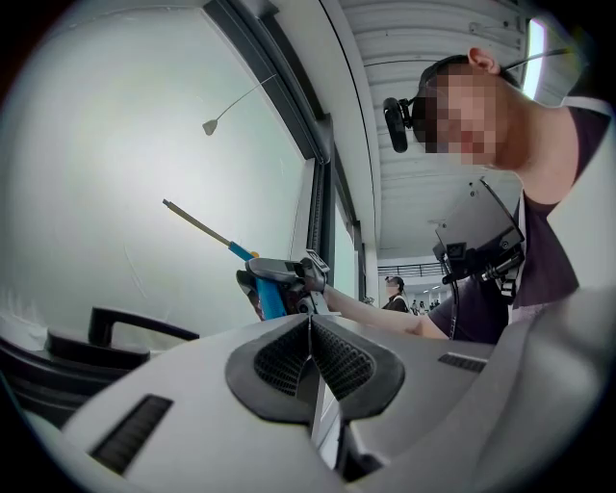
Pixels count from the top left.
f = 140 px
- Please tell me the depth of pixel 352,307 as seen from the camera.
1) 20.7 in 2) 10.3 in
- 2
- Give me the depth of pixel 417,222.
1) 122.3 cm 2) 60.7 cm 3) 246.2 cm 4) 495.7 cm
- 3
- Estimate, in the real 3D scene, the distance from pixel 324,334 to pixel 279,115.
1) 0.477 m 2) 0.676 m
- 2
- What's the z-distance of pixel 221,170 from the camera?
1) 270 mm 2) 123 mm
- 1
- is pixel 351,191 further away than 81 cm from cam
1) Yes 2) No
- 1
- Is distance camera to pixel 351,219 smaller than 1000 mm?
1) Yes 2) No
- 2
